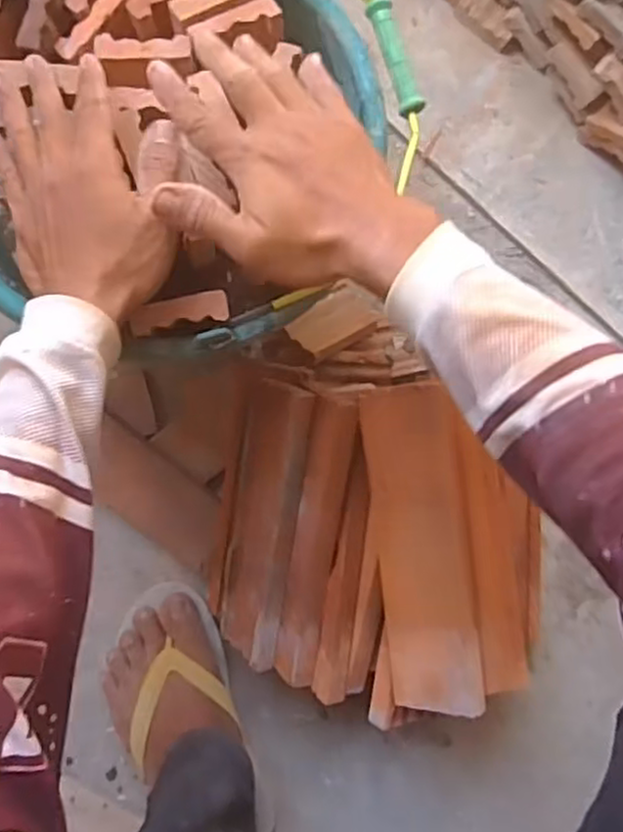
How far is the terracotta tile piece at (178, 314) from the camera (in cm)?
45.1
